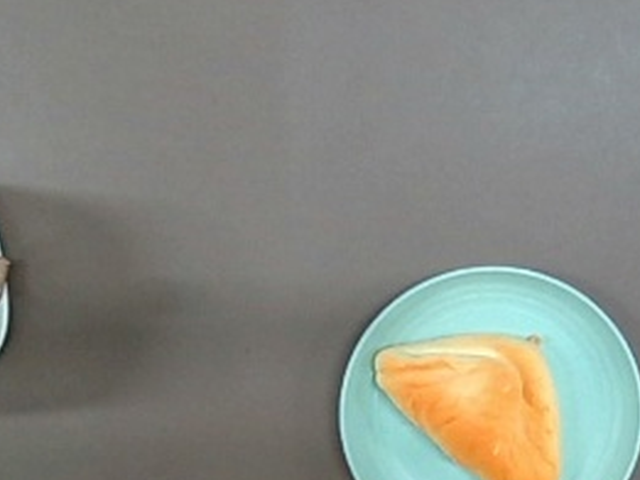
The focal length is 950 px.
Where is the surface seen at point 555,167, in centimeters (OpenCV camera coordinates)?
(15.0, -4.6, 59.7)

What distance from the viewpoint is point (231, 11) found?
0.62 metres

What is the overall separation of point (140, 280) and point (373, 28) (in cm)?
22.2

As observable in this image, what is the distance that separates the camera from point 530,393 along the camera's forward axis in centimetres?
58.2

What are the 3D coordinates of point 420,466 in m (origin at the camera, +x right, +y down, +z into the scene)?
(0.067, 0.151, 0.617)

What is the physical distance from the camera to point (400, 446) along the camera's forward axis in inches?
24.32

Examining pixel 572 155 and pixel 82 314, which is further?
pixel 82 314

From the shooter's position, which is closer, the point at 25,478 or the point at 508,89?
the point at 508,89

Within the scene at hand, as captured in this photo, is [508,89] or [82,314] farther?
[82,314]

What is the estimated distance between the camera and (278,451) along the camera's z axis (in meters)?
0.64

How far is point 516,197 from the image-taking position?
23.70 inches

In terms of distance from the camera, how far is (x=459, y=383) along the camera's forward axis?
57.9 centimetres

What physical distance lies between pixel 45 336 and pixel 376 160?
0.25 m

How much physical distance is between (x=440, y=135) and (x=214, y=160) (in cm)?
14.5

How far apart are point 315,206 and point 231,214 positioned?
2.15 inches

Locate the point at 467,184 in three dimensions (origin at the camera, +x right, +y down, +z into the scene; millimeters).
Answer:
(95, -35, 606)

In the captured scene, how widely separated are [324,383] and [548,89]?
239mm

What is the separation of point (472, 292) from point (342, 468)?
151 mm

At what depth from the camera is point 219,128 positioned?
630mm

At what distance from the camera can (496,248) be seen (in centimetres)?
60.6

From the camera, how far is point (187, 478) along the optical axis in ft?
2.13
